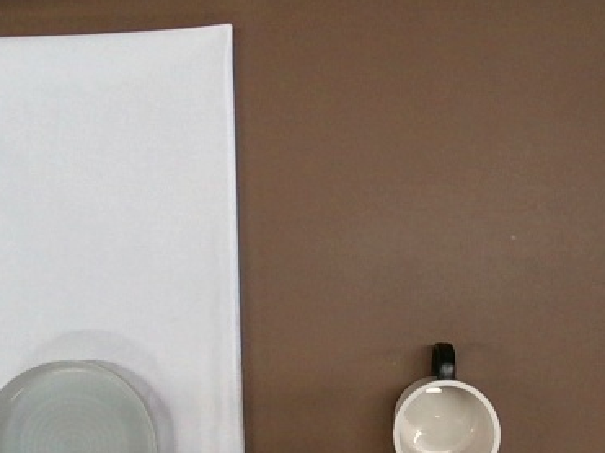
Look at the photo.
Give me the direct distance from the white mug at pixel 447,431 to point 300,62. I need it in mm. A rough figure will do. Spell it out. four hundred ten millimetres
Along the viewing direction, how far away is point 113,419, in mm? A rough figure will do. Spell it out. six hundred forty-eight millimetres
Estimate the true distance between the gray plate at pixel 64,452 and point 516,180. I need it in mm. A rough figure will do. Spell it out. five hundred forty-two millimetres
